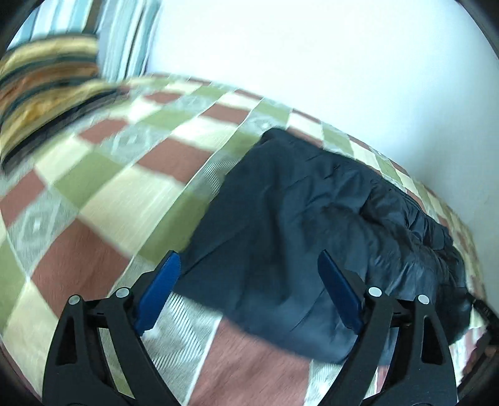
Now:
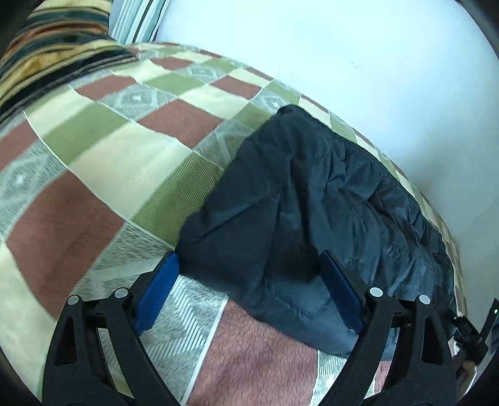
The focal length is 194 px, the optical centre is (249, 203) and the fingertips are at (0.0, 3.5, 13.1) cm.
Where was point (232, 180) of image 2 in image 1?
[215, 216]
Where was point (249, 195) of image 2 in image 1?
[229, 228]
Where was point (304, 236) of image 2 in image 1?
[276, 264]
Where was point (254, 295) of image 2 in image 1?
[237, 314]
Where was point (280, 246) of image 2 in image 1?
[253, 275]
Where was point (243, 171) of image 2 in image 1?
[223, 207]
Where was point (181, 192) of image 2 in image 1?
[176, 230]
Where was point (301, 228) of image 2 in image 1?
[272, 257]
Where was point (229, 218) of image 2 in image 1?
[210, 252]
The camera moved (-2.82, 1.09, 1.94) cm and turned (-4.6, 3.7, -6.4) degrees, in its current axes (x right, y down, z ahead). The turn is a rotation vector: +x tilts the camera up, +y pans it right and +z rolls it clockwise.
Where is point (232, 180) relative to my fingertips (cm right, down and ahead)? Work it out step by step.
In image 1: (215, 216)
Lens distortion: small
With the camera's turn undone = (215, 216) rotated by (4.6, -3.7, 6.4) degrees = (202, 196)
Parallax in x = 202 - 232 = -30 px
Pixels from centre = 202 - 249 = -47 px
Depth = (focal length · move right - pixels from centre · move ahead) / parallax = (194 · (-2.82) - (-47) · 1.94) / (-30) = (-547.08 - (-91.18)) / (-30) = -455.9 / (-30) = 15.2 cm
Right of the camera = (x - centre x) · depth / focal length = (232 - 249) · 15.2 / 194 = -1.3 cm
Down from the camera = (y - centre y) · depth / focal length = (180 - 203) · 15.2 / 194 = -1.8 cm
From the fingertips = (right, down, depth) - fingertips = (-1.3, -1.8, 15.2) - (0.0, 3.5, 13.1) = (-1.3, -5.3, 2.1) cm
Between the fingers? no
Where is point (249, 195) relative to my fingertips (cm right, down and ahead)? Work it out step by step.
In image 1: (229, 228)
Lens distortion: small
With the camera's turn undone = (229, 228) rotated by (4.6, -3.7, 6.4) degrees = (215, 209)
Parallax in x = 215 - 249 = -34 px
Pixels from centre = 215 - 249 = -34 px
Depth = (focal length · move right - pixels from centre · move ahead) / parallax = (194 · (-2.82) - (-34) · 1.94) / (-34) = (-547.08 - (-65.96)) / (-34) = -481.12 / (-34) = 14.2 cm
Right of the camera = (x - centre x) · depth / focal length = (249 - 249) · 14.2 / 194 = 0.0 cm
Down from the camera = (y - centre y) · depth / focal length = (195 - 203) · 14.2 / 194 = -0.6 cm
From the fingertips = (right, down, depth) - fingertips = (0.0, -0.6, 14.2) - (0.0, 3.5, 13.1) = (0.0, -4.1, 1.1) cm
Between the fingers? no
